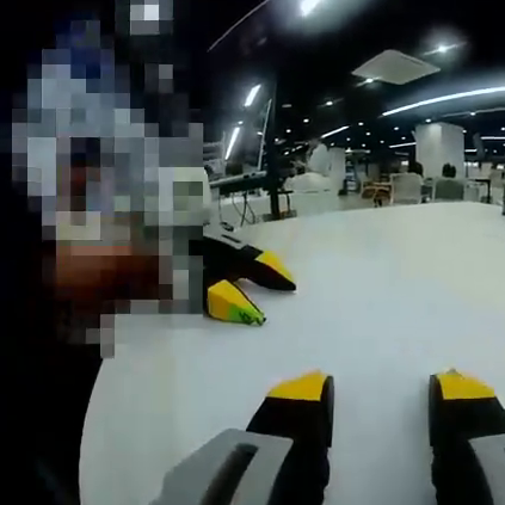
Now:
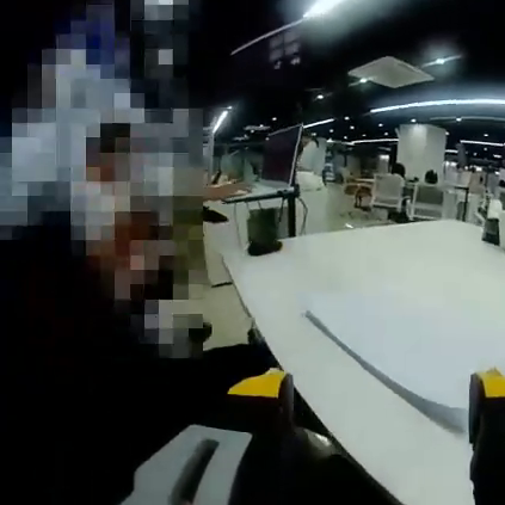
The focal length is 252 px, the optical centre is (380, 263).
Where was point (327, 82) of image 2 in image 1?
[333, 86]
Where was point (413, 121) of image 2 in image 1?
[428, 121]
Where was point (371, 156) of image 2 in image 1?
[390, 161]
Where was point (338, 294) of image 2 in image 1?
hidden
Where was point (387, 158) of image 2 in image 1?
[407, 163]
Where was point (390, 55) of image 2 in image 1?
[391, 48]
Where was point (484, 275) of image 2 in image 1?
[503, 244]
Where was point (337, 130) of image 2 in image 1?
[353, 138]
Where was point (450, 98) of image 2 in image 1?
[460, 90]
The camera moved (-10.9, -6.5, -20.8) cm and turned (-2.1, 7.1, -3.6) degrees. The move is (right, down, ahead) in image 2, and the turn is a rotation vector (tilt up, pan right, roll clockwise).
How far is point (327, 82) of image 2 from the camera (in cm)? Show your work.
Same point in image 1: (333, 86)
Lens distortion: too large to triangulate
Estimated depth ≈ 342.5 cm
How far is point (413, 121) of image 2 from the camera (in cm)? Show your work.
Same point in image 1: (428, 121)
Lens distortion: too large to triangulate
Estimated depth ≈ 511.5 cm
